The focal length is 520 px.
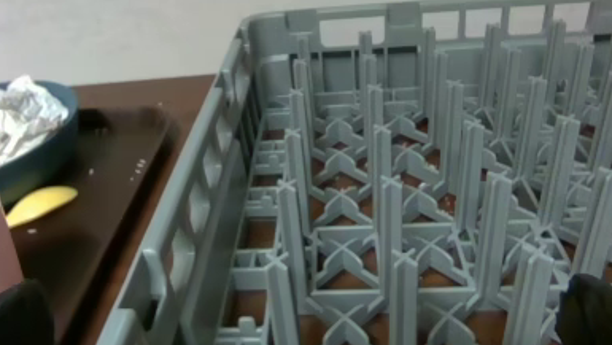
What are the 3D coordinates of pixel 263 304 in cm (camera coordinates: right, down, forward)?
(-2.6, 7.8, 31.5)

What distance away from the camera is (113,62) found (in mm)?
606

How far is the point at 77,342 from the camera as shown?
0.31 m

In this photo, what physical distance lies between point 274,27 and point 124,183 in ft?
0.64

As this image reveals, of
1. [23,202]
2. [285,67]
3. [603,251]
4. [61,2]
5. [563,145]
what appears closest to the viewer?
[603,251]

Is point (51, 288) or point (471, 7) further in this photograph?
point (471, 7)

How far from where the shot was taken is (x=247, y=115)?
1.379ft

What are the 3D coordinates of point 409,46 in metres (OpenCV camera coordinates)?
(0.099, -0.121, 0.488)

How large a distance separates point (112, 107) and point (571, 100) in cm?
43.4

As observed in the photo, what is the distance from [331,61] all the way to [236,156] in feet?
0.61

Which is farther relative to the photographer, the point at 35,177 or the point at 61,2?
the point at 61,2

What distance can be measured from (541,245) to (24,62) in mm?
589

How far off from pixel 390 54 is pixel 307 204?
22.0 cm

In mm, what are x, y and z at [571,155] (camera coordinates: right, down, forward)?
(155, -11, 304)

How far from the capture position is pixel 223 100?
0.35 meters

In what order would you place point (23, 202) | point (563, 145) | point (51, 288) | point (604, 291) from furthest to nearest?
point (23, 202) → point (51, 288) → point (563, 145) → point (604, 291)

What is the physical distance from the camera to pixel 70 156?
1.487 feet

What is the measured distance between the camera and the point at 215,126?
32.3 centimetres

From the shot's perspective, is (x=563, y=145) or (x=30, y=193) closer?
(x=563, y=145)

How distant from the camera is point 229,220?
33.3 centimetres

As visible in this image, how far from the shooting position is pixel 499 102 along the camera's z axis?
422 millimetres

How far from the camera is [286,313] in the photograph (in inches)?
9.50

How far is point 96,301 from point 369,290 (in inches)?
6.92
